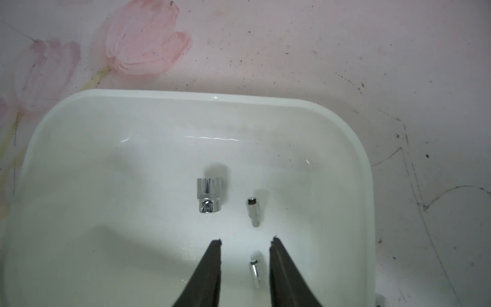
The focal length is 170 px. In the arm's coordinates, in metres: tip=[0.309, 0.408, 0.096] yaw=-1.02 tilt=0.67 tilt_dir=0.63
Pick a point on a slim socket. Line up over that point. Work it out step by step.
Slim socket: at (254, 271)
Where the gripper would land: (248, 223)
Gap right in the picture ≈ 0.005 m
Gap up in the picture ≈ -0.037 m
Picture right, in the arm's axes = (cos(yaw), sin(yaw)) = (cos(-1.02), sin(-1.02)) = (0.523, -0.852)
Picture up, in the arm's axes = (-sin(yaw), cos(yaw)) = (0.852, 0.523)
Move = gap right × picture right + gap up × picture up = 0.005 × (0.523, -0.852) + (-0.037) × (0.852, 0.523) = (-0.029, -0.024) m
Target = tip + move = (0.309, 0.408) + (-0.029, -0.024) = (0.280, 0.384) m
Distance to move = √((-0.029)² + (-0.024)²) = 0.038 m
Already lined up (within 0.02 m)? 0.038 ≥ 0.02, so no
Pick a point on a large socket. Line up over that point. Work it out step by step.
Large socket: at (209, 195)
Where the gripper would land: (248, 223)
Gap right in the picture ≈ -0.039 m
Gap up in the picture ≈ 0.025 m
Picture right, in the arm's axes = (cos(yaw), sin(yaw)) = (cos(-1.02), sin(-1.02)) = (0.523, -0.852)
Picture up, in the arm's axes = (-sin(yaw), cos(yaw)) = (0.852, 0.523)
Move = gap right × picture right + gap up × picture up = -0.039 × (0.523, -0.852) + 0.025 × (0.852, 0.523) = (0.001, 0.046) m
Target = tip + move = (0.309, 0.408) + (0.001, 0.046) = (0.310, 0.454) m
Distance to move = √(0.001² + 0.046²) = 0.046 m
Already lined up (within 0.02 m)? 0.046 ≥ 0.02, so no
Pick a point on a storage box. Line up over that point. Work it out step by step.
Storage box: at (212, 98)
Where the gripper would land: (248, 223)
Gap right in the picture ≈ -0.024 m
Gap up in the picture ≈ 0.090 m
Picture right, in the arm's axes = (cos(yaw), sin(yaw)) = (cos(-1.02), sin(-1.02)) = (0.523, -0.852)
Picture up, in the arm's axes = (-sin(yaw), cos(yaw)) = (0.852, 0.523)
Move = gap right × picture right + gap up × picture up = -0.024 × (0.523, -0.852) + 0.090 × (0.852, 0.523) = (0.064, 0.068) m
Target = tip + move = (0.309, 0.408) + (0.064, 0.068) = (0.373, 0.476) m
Distance to move = √(0.064² + 0.068²) = 0.093 m
Already lined up (within 0.02 m)? 0.093 ≥ 0.02, so no
